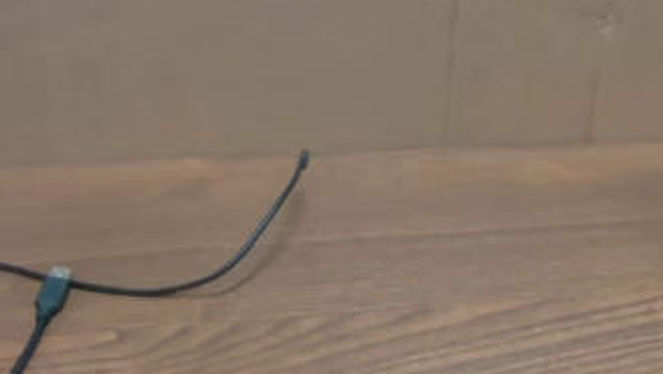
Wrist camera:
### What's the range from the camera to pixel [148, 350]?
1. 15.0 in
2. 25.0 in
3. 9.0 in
1.

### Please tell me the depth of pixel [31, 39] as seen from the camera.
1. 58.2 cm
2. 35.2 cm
1.

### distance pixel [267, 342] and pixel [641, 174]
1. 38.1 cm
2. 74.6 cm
1.

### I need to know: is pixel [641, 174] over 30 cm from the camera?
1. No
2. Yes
2.

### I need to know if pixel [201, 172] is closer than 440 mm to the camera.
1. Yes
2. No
2.

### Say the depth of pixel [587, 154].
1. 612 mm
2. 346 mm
1.

